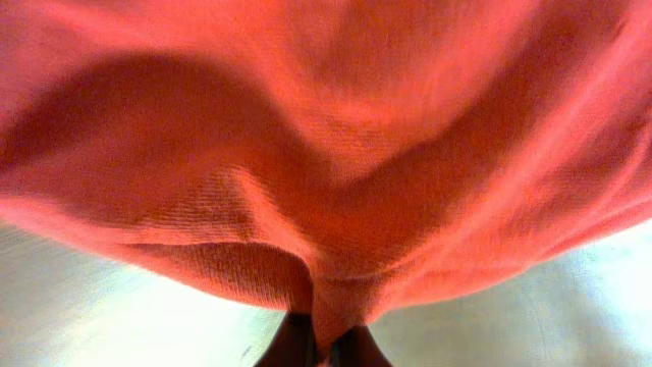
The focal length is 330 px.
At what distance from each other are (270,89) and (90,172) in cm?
6.1

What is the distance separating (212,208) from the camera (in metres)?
0.10

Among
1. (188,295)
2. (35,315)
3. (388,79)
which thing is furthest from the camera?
(35,315)

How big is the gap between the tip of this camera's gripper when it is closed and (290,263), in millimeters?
16

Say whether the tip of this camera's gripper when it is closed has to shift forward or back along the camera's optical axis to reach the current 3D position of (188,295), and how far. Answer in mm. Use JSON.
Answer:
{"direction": "forward", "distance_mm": 44}

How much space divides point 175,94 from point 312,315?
2.87 inches

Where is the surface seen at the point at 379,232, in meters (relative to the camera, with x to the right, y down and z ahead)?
(0.015, 0.014, 0.096)

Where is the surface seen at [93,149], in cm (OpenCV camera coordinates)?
(-7.1, -1.1, 10.0)

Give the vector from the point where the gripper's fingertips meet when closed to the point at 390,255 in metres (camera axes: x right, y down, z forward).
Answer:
(0.019, -0.013, 0.000)

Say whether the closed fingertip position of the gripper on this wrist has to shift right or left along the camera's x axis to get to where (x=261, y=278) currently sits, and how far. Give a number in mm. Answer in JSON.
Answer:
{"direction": "left", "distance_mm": 19}

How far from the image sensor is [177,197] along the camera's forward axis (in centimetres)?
9.8

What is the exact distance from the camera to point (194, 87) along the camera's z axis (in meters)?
0.10

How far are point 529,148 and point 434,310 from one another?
0.253ft

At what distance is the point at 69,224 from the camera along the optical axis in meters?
0.10

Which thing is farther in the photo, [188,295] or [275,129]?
[188,295]

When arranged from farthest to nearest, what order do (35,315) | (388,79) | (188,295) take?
1. (35,315)
2. (188,295)
3. (388,79)

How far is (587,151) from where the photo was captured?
0.327ft

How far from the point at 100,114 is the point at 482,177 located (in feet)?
0.38

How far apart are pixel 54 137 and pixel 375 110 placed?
0.10 metres

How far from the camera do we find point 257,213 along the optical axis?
9.5 cm

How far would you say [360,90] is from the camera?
0.305 feet

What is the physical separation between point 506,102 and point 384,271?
60 mm

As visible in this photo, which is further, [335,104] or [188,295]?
[188,295]

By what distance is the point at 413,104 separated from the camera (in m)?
0.10

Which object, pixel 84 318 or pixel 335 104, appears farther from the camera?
pixel 84 318

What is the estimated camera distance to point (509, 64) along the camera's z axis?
9.3cm

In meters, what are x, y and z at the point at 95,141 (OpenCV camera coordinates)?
(-0.070, -0.013, 0.100)
